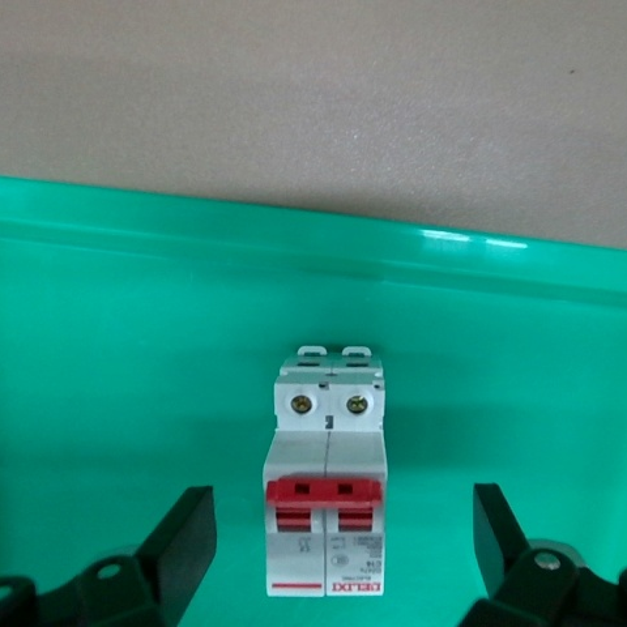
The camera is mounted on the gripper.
**If this photo were flipped top-to-bottom, on which side would the green tray near 592,379 appear, left or right? Return JSON.**
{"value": "right"}

**Because of the green tray near 592,379, which side of the frame is the risky lane, left or right? Return JSON.**
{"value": "right"}

